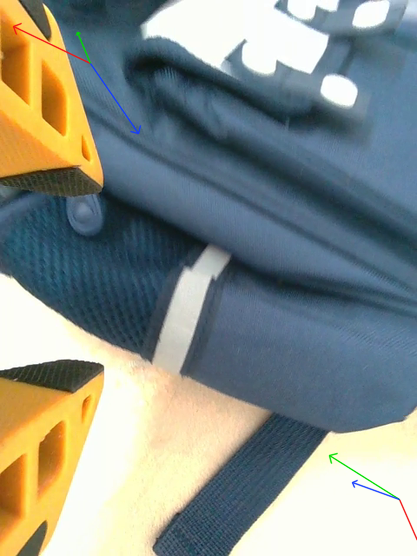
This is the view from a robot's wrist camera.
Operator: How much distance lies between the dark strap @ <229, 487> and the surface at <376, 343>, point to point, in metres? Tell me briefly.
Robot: Roughly 0.092 meters.
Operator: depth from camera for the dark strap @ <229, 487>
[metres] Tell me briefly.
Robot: The depth is 0.147 meters.
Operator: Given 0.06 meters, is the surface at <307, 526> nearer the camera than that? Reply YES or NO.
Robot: NO
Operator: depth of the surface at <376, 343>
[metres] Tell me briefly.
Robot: Around 0.109 meters.
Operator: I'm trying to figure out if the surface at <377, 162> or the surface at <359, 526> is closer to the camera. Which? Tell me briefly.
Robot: The surface at <377, 162>.
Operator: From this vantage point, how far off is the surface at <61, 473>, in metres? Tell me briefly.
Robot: Estimated at 0.068 meters.
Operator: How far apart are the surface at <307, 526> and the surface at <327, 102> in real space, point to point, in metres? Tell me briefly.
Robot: It comes to 0.174 meters.
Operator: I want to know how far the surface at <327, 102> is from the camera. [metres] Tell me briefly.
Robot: I'd estimate 0.128 meters.
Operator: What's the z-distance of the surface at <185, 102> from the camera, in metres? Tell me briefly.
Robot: Looks like 0.118 meters.
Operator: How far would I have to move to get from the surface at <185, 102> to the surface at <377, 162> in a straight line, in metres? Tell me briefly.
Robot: My estimate is 0.072 meters.
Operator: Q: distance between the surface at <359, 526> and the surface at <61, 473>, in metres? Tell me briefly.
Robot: It's about 0.142 meters.
